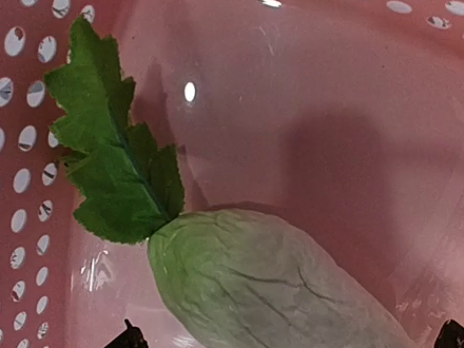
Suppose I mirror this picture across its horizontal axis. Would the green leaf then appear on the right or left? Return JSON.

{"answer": "left"}

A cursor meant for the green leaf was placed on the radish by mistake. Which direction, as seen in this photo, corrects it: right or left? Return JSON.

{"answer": "left"}

